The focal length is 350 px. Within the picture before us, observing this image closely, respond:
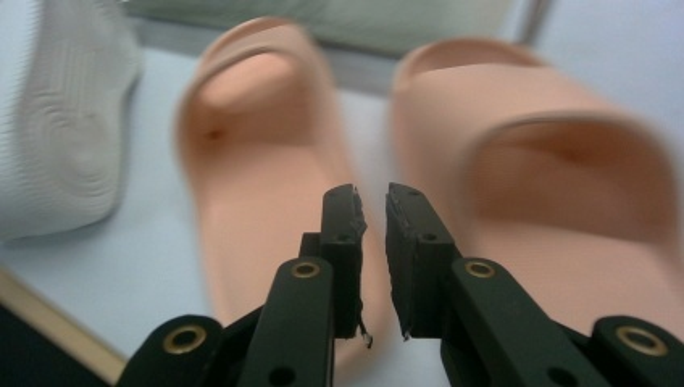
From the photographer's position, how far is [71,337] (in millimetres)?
198

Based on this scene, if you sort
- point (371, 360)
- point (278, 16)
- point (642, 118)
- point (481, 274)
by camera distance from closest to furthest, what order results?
point (481, 274)
point (371, 360)
point (642, 118)
point (278, 16)

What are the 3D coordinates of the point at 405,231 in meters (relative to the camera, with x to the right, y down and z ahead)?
(0.015, 0.009, 0.081)

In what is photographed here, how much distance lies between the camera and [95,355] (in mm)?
190

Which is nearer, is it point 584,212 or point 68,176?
point 584,212

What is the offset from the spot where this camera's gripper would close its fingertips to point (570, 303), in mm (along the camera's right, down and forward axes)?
(87, 40, 34)

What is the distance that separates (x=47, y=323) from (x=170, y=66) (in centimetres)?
23.4

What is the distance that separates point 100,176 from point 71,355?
0.347 ft

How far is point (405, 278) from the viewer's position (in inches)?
3.07

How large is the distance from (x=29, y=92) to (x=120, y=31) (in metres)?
0.156

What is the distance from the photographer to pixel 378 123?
0.245m

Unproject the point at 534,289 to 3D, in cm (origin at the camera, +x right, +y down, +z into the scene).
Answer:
(8.7, 4.3, 15.6)

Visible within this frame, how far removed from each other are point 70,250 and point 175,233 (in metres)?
0.075

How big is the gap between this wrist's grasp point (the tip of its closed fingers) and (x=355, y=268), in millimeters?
37

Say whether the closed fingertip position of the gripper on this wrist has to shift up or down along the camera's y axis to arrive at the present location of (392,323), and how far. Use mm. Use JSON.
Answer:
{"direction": "down", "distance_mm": 57}

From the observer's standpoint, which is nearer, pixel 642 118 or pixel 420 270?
pixel 420 270

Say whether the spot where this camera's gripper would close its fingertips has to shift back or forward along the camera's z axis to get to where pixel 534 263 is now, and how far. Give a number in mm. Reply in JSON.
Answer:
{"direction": "forward", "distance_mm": 54}

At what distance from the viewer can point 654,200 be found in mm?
169

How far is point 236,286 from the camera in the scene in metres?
0.182

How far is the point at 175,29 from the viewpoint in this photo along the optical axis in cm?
36.8

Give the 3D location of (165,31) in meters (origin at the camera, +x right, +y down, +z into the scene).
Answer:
(-0.187, -0.172, 0.370)

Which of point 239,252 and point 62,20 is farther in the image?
point 62,20

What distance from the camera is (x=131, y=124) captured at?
293mm

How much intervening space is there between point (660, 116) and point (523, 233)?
0.402 ft

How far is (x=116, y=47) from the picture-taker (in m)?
0.300

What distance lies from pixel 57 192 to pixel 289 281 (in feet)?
0.647

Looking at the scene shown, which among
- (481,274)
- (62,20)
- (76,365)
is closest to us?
(481,274)
